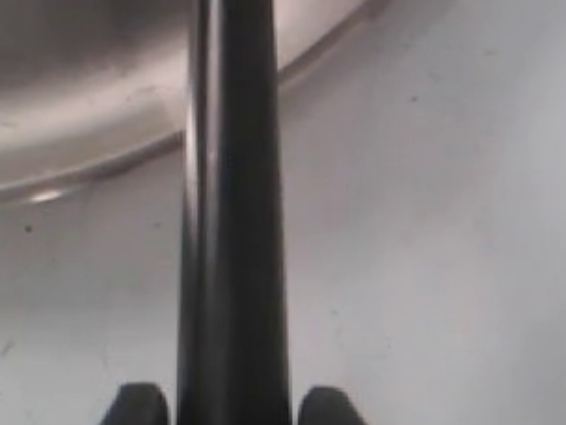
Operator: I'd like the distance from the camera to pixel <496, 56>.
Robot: approx. 19 cm
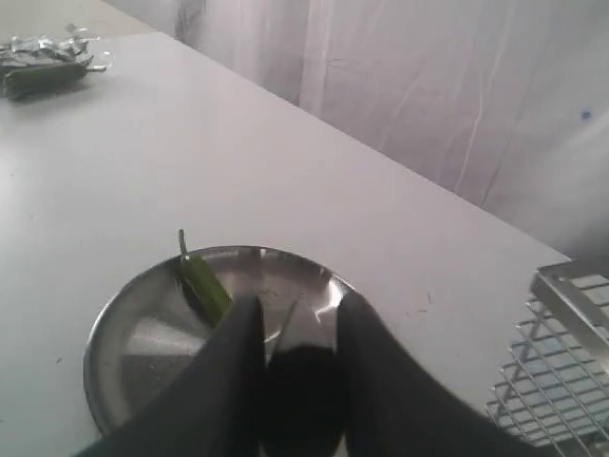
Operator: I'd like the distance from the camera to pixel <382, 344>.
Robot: approx. 9 cm
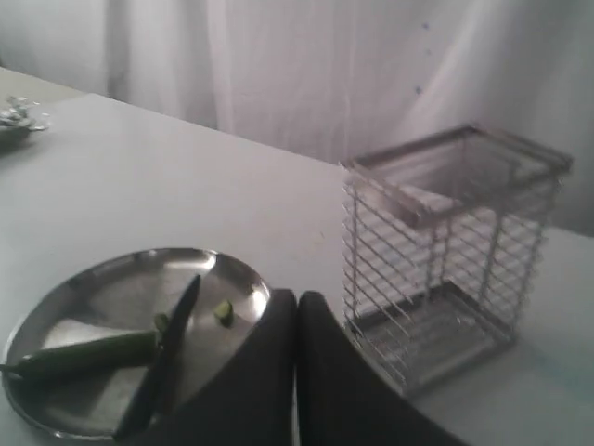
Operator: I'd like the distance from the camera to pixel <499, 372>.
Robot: approx. 42 cm
